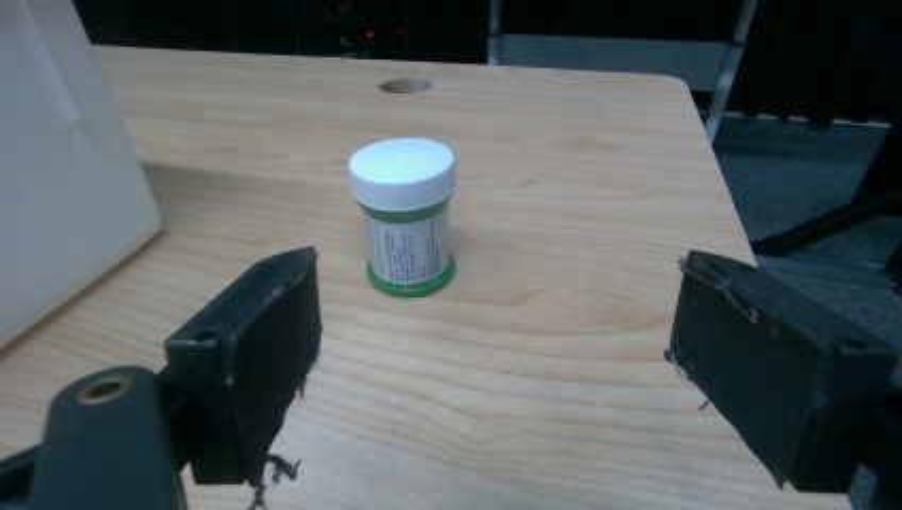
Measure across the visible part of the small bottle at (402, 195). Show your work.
Real span ≈ 6.3 cm
Opposite edges: (402, 139), (402, 296)
Span in pixels = 296 - 139 = 157 px
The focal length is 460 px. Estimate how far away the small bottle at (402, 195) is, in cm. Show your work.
Depth = focal length * real span / span in pixels = 460 * 6.3 / 157 = 18.5 cm
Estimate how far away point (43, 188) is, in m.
0.173
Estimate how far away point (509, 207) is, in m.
0.247
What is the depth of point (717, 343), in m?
0.083
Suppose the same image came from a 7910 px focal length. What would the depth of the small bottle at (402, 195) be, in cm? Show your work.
Depth = focal length * real span / span in pixels = 7910 * 6.3 / 157 = 317.4 cm
